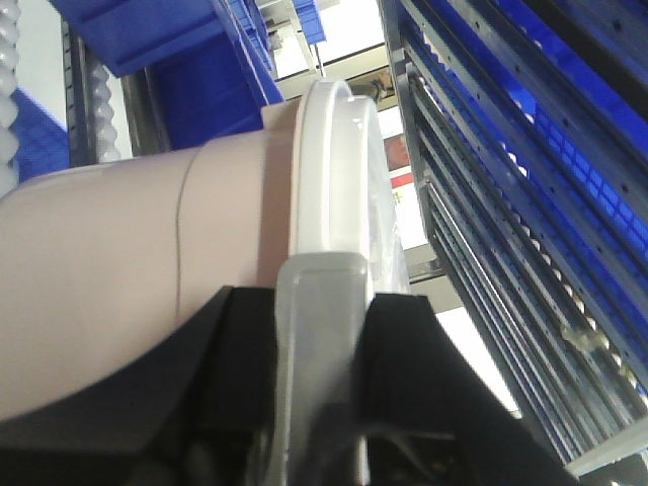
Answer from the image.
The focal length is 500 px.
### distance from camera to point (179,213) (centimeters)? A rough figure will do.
Approximately 15 centimeters.

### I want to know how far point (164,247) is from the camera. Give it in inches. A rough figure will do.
Approximately 6 inches.

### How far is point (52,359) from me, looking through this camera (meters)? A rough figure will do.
Approximately 0.15 meters.

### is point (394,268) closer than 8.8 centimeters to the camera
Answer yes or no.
No.

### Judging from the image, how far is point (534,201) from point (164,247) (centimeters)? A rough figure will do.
Approximately 79 centimeters.

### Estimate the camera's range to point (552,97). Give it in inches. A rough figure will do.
Approximately 22 inches.

